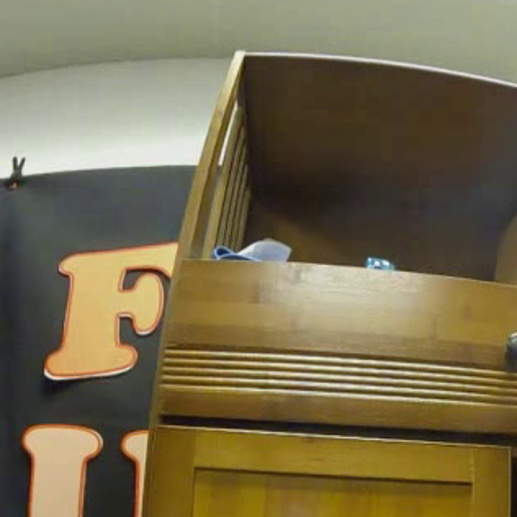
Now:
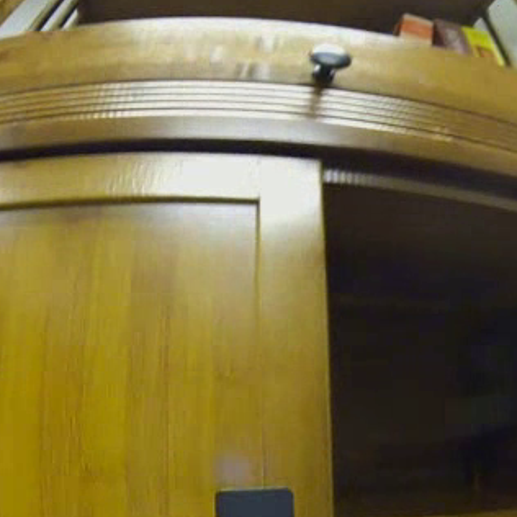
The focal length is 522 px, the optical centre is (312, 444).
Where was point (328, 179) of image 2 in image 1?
[515, 456]
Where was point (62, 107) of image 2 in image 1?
[330, 380]
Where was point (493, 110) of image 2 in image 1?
out of view
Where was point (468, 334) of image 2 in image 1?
out of view
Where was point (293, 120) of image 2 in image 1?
[495, 409]
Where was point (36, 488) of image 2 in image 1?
out of view
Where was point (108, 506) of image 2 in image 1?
out of view
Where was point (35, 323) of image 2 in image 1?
out of view
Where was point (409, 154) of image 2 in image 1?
out of view
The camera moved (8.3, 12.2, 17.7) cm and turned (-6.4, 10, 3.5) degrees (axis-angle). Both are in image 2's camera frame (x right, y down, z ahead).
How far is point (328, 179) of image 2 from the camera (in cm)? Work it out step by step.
Same point in image 1: (515, 456)
Lens distortion: too large to triangulate
Depth by eye ≈ 25.5 cm
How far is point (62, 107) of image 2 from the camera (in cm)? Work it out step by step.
Same point in image 1: (330, 380)
Lens distortion: too large to triangulate
Depth by eye ≈ 21.3 cm
